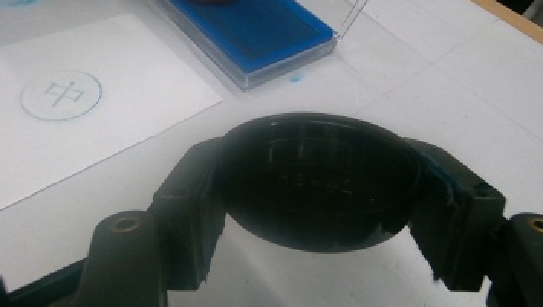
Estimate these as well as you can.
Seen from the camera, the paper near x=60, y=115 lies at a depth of 17.8 cm.
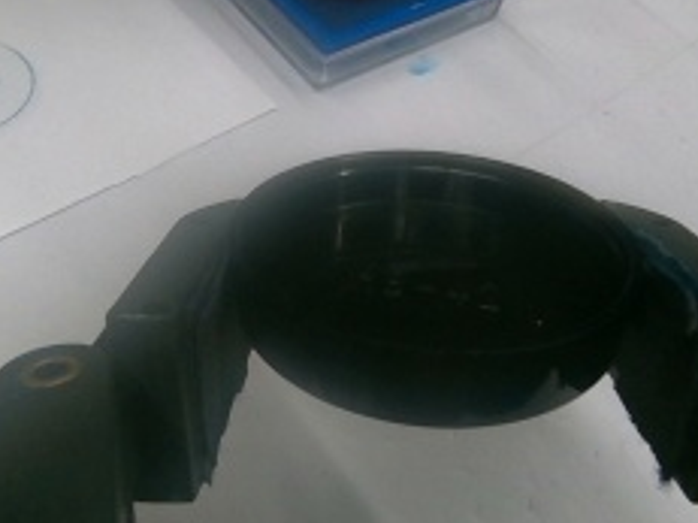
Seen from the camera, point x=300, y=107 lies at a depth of 20.0 cm.
